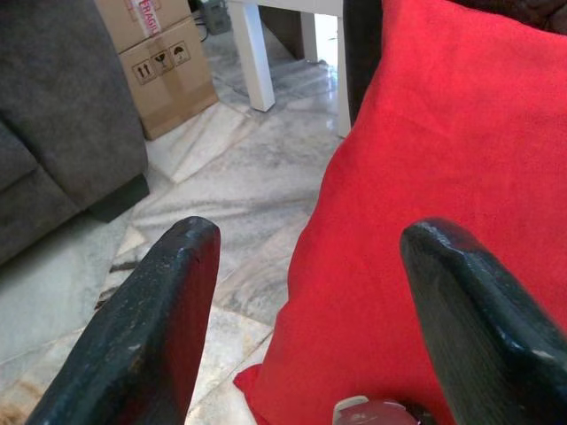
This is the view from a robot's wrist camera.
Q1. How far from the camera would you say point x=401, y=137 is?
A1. 264 mm

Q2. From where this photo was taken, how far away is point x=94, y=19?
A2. 582 mm

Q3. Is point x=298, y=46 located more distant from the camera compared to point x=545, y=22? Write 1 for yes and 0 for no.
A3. 1

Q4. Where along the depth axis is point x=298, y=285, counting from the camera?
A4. 359 mm

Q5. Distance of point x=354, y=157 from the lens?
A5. 294 mm

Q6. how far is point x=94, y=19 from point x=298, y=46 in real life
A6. 679 mm

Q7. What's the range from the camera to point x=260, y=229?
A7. 750 mm

